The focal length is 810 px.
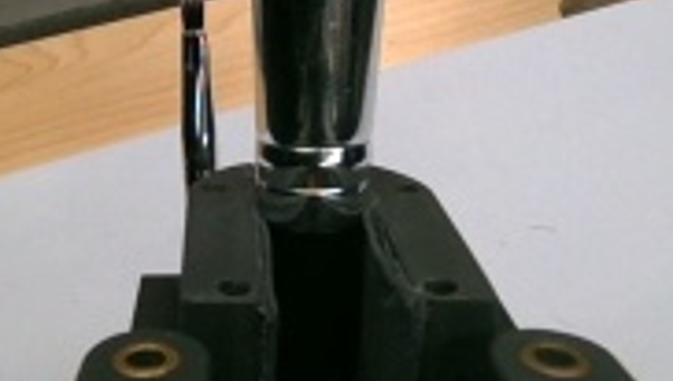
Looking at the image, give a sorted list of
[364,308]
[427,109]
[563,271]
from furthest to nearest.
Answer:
[427,109]
[563,271]
[364,308]

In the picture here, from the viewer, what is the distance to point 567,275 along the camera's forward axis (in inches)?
10.19

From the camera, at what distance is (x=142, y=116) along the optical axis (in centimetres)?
31.3

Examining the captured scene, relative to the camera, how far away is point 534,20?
0.387 meters

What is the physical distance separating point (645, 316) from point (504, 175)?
64 mm

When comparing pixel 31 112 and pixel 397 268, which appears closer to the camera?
pixel 397 268

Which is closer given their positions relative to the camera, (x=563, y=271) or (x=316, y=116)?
(x=316, y=116)

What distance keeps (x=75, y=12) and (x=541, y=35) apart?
113.1 cm

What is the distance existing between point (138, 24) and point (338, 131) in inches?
11.27

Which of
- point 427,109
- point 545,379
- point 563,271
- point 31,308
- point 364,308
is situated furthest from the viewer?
point 427,109

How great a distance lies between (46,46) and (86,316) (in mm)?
159

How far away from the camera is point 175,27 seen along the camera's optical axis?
35.4 centimetres

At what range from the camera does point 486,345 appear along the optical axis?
0.253 feet

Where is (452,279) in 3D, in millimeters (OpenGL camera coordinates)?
(11, -9, -82)

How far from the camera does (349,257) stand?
3.70 inches

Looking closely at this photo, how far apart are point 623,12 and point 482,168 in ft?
0.406

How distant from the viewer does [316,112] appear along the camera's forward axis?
90mm

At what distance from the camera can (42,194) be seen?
0.837ft

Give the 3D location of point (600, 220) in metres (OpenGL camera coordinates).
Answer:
(0.085, -0.010, -0.277)

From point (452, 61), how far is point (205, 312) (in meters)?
0.264

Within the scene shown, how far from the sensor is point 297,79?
8.9cm

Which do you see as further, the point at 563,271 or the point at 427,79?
the point at 427,79

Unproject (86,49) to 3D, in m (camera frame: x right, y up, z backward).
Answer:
(-0.109, 0.061, -0.338)
